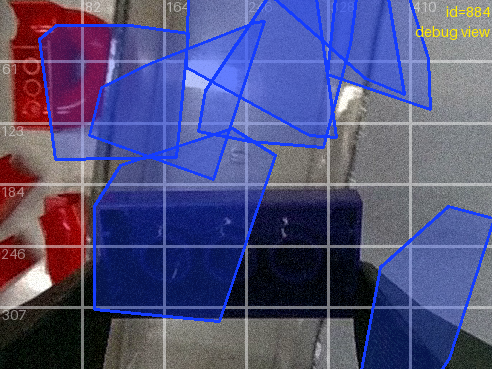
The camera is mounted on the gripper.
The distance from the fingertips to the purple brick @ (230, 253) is 2 cm.
